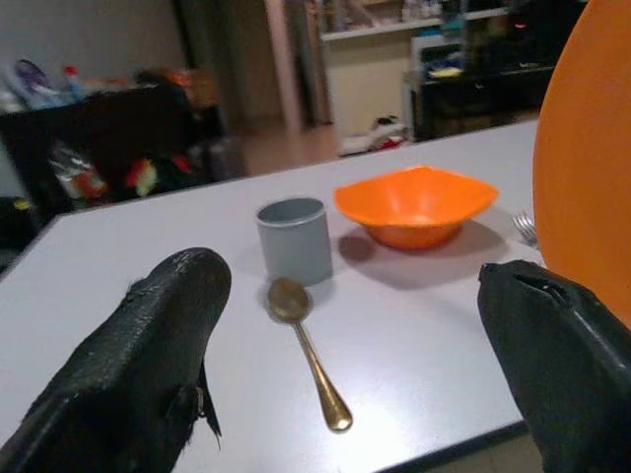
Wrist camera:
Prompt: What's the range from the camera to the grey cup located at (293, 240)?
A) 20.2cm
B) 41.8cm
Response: B)

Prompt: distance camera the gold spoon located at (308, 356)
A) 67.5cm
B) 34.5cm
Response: B)

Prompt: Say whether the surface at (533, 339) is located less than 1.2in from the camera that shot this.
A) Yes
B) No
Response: B)

